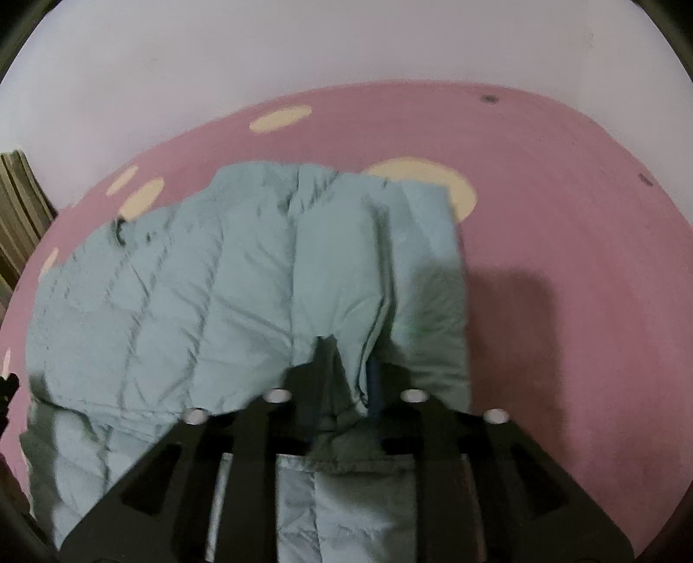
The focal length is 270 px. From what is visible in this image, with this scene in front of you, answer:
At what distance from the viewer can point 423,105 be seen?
0.348m

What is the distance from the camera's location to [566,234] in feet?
0.550

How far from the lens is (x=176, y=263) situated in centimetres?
18.9

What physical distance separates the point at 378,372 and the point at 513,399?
3.24 inches

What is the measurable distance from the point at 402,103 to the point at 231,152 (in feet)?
0.903

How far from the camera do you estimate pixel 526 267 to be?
0.156 m

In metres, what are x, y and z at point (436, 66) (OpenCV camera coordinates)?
(0.202, -0.483, 0.431)

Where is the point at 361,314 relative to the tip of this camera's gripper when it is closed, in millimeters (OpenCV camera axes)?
(6, -21, 0)

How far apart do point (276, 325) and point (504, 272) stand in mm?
149

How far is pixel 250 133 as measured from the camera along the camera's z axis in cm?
35.8

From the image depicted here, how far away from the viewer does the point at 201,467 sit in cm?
4.9

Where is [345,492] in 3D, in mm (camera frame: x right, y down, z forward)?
(0, 94, 93)

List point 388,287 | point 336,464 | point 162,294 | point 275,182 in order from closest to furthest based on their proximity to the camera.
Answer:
point 336,464, point 388,287, point 162,294, point 275,182

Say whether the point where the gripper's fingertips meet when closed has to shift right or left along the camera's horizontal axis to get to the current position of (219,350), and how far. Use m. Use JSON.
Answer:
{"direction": "left", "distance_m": 0.076}

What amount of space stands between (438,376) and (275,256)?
0.408 ft

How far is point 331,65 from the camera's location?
43.3 cm

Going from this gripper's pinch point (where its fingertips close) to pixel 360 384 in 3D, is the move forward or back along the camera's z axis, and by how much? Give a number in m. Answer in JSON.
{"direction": "back", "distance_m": 0.021}

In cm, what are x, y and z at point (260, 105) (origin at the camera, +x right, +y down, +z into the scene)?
(-18.1, -37.0, 45.6)

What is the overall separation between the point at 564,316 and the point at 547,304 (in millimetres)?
15

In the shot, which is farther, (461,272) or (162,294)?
(162,294)

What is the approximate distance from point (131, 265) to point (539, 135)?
0.545m

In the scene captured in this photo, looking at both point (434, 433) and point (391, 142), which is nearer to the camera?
point (434, 433)

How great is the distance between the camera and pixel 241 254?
0.593 ft

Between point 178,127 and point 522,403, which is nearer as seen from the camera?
point 522,403

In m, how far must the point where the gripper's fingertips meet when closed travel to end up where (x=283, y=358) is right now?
0.036

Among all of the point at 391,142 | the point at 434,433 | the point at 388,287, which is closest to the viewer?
the point at 434,433

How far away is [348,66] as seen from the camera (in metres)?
0.437
